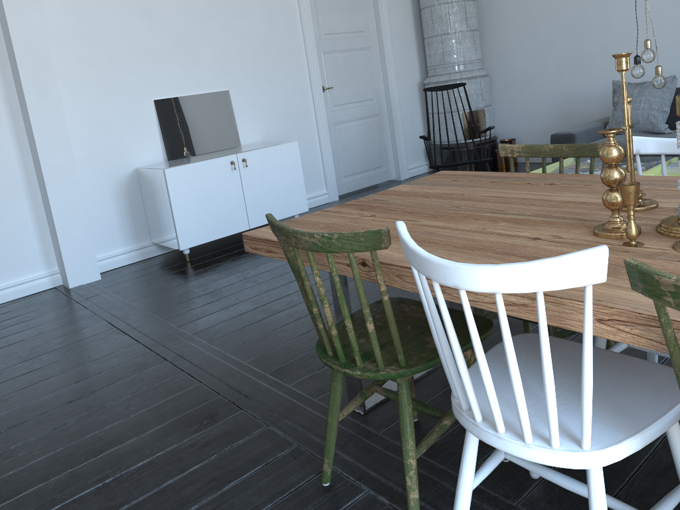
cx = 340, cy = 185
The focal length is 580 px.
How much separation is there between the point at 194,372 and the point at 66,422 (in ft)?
1.72

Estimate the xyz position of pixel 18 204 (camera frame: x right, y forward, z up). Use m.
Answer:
(-2.26, 4.12, -0.13)

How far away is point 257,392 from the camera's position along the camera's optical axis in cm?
231

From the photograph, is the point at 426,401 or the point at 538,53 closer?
the point at 426,401

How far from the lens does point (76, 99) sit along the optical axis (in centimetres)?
434

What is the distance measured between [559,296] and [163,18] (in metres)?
4.39

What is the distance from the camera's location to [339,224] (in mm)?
1858

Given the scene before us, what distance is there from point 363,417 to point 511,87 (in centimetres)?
511

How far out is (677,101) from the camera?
4.16 feet

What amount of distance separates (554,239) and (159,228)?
3676mm

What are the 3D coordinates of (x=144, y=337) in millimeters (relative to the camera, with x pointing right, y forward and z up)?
(-1023, 3058, -797)

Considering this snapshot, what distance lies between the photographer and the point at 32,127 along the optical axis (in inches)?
157

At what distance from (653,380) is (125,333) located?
8.83ft

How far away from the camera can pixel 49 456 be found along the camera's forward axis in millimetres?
2085

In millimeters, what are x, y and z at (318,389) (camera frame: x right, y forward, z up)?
(-84, 2278, -795)

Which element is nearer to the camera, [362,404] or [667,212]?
[667,212]

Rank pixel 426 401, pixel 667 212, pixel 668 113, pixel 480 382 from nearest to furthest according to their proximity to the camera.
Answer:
pixel 480 382
pixel 667 212
pixel 426 401
pixel 668 113

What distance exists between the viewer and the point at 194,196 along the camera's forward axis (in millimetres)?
4366

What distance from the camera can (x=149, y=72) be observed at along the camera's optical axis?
184 inches

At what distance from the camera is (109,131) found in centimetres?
450

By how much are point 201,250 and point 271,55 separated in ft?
6.31

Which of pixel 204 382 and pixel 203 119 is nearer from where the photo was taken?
pixel 204 382

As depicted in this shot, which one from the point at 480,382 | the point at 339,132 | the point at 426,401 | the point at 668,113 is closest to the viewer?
the point at 480,382
